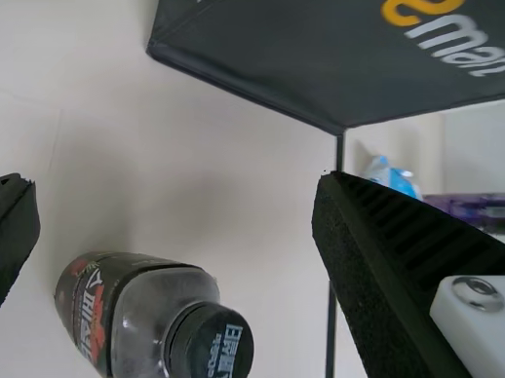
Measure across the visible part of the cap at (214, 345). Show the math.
Real size ≈ 4.1 cm
Edge pixels: (165, 345), (252, 345)
Size in the image = 252 - 165 = 87 px
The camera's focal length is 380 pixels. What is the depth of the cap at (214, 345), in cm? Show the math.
Depth = focal length * real size / size in the image = 380 * 4.1 / 87 = 17.9 cm
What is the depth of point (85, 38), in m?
0.320
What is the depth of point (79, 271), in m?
0.253
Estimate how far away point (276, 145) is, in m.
0.439
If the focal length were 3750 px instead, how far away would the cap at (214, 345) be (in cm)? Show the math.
Depth = focal length * real size / size in the image = 3750 * 4.1 / 87 = 176.7 cm
